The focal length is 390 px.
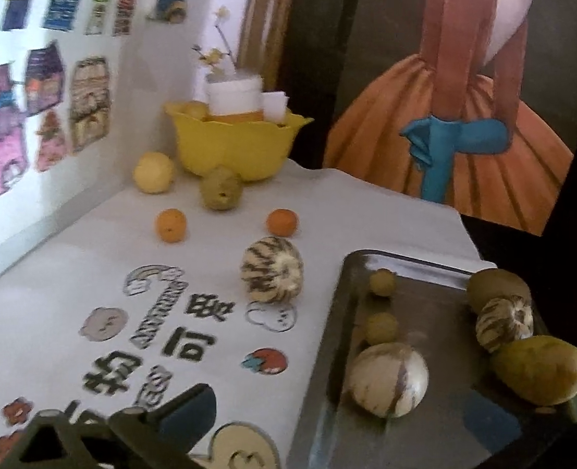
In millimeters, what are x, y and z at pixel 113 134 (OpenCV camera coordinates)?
(-219, -130, 438)

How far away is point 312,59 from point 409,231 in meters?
0.513

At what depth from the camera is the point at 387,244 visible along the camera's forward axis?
1.484ft

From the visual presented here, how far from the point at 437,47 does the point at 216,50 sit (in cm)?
48.5

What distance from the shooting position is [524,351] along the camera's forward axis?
0.739 ft

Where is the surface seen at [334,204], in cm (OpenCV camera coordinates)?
(6.4, -4.3, 54.5)

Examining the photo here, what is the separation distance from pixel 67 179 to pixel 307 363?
311 mm

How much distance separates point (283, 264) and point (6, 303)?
240 millimetres

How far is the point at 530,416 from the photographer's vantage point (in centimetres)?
8.1

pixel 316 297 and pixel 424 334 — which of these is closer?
pixel 424 334

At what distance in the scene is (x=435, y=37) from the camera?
735 millimetres

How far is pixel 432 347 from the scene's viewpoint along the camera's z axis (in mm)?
286

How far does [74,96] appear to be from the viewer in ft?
1.118

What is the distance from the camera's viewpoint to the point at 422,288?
0.368 meters

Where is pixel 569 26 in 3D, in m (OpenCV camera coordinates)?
(0.626, -0.533, 0.634)

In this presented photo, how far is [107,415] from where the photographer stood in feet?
0.628

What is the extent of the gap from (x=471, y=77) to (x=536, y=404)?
759mm

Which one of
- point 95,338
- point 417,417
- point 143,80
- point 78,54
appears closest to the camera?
point 417,417

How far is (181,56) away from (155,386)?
51.8cm

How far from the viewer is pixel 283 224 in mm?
424

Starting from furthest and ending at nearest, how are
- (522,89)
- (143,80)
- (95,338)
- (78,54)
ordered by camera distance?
(522,89) → (143,80) → (78,54) → (95,338)

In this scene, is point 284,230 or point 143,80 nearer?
point 284,230

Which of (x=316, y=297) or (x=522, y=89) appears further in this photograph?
(x=522, y=89)
